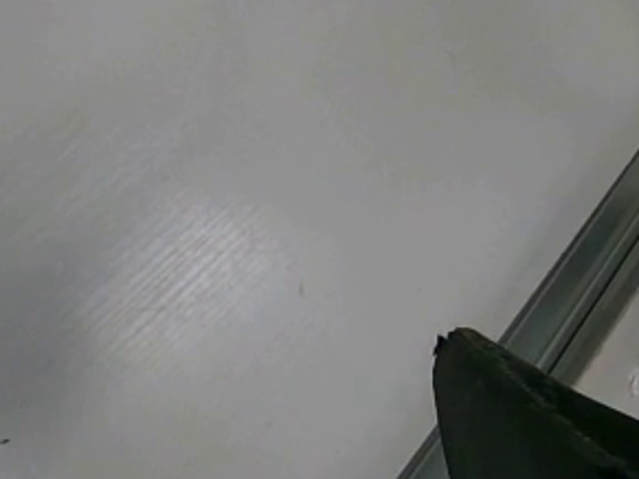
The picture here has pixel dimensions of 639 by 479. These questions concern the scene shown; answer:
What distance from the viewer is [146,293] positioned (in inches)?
12.62

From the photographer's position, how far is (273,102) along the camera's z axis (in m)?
0.36

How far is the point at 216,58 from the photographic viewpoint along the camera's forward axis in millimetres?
340

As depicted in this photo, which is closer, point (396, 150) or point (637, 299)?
point (396, 150)

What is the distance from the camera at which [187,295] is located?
13.13 inches

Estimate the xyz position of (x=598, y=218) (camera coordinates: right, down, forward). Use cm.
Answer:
(16.1, -1.2, 52.3)

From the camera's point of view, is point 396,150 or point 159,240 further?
point 396,150

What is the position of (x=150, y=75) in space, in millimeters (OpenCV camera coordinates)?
(-64, -61, 320)

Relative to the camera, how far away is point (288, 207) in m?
0.36

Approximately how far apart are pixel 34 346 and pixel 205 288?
0.07m

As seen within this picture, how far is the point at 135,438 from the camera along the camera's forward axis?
1.047 feet

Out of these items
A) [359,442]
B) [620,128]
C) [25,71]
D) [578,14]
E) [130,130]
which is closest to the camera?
[25,71]

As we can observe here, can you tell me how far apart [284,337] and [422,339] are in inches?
3.39

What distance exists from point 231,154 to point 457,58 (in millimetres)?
147

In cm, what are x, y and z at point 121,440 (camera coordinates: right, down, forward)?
(-7.4, 7.5, 31.6)

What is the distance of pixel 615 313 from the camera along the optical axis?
1.741 ft

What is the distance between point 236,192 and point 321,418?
0.357ft

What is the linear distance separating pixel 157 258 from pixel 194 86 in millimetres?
68

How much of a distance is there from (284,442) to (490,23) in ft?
0.78

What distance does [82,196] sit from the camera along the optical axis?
0.992 feet

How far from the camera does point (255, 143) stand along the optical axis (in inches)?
13.90

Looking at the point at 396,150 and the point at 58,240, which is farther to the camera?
the point at 396,150

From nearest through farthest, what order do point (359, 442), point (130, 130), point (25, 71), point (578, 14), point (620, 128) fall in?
point (25, 71) < point (130, 130) < point (359, 442) < point (578, 14) < point (620, 128)
